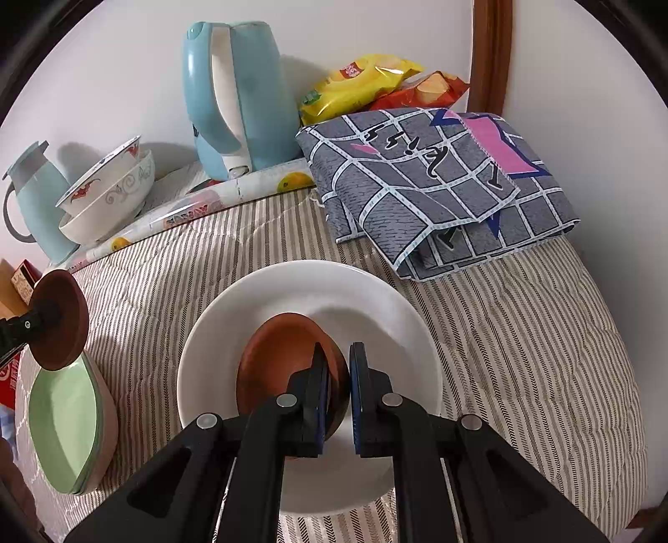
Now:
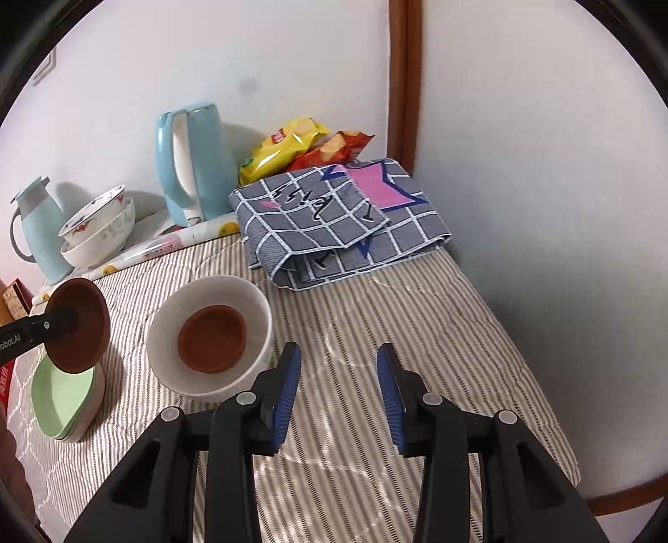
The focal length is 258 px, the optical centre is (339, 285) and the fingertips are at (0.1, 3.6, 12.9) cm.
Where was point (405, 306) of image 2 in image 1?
[548, 309]
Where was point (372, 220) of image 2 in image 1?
[501, 188]
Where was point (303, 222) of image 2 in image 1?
[418, 178]
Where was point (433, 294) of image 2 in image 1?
[569, 295]
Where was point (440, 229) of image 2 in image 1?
[570, 211]
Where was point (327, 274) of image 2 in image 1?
[456, 258]
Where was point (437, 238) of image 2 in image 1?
[570, 224]
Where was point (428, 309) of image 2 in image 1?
[568, 315]
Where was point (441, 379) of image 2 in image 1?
[584, 407]
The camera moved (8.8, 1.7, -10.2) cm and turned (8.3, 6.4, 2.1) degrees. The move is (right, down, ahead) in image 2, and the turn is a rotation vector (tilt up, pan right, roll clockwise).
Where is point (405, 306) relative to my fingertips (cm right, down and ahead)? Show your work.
In image 1: (548, 309)
Lens distortion: too large to triangulate
Depth by eye ≈ 28.6 cm
Right of the camera ≈ 7.5 cm
Down from the camera ≈ 2.4 cm
From the fingertips = (right, down, depth) - fingertips = (7.5, 2.4, 28.6) - (0.1, 3.6, 12.9) = (7.4, -1.2, 15.7) cm
Between the fingers? no
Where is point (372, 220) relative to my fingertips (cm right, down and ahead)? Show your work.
In image 1: (501, 188)
Lens distortion: too large to triangulate
Depth by eye ≈ 33.6 cm
Right of the camera ≈ 4.4 cm
Down from the camera ≈ -8.6 cm
From the fingertips = (right, down, depth) - fingertips = (4.4, -8.6, 33.6) - (0.1, 3.6, 12.9) = (4.3, -12.2, 20.7) cm
Between the fingers? no
